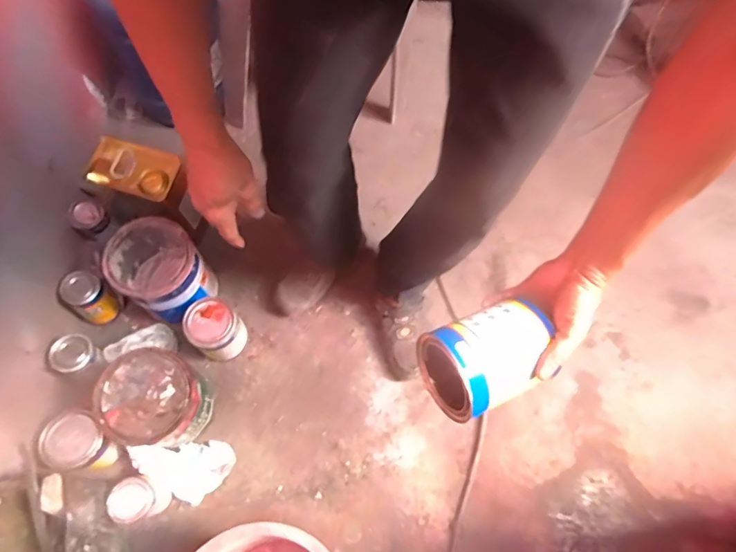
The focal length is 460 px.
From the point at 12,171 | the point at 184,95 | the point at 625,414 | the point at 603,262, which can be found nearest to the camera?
the point at 184,95

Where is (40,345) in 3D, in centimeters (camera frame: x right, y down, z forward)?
(-62.7, 13.3, 87.9)

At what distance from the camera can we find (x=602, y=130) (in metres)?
1.37

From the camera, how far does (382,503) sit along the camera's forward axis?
0.90 m

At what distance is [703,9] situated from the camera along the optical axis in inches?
48.59

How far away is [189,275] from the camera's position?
2.964 ft

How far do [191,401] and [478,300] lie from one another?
667 mm

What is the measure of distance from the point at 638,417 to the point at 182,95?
1.06m

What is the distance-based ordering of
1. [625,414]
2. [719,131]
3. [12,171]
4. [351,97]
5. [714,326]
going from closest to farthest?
[719,131]
[351,97]
[12,171]
[625,414]
[714,326]

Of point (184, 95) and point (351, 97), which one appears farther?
point (351, 97)

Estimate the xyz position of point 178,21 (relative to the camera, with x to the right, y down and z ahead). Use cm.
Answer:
(-15.4, -20.7, 37.3)

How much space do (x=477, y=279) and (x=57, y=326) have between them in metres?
0.93

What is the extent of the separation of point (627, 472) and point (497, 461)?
0.26 m

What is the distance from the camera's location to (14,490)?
70.8 cm

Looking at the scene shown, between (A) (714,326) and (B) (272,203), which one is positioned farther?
(A) (714,326)

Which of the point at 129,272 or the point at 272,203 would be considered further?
the point at 129,272

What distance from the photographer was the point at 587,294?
49.1 centimetres

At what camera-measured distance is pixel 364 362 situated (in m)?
1.03

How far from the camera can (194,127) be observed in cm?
46.0

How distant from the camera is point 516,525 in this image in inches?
34.76

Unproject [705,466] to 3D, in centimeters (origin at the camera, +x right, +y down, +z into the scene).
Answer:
(69.4, 39.2, 94.5)

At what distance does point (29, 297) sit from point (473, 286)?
939 millimetres

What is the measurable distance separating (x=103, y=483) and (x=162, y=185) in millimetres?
550
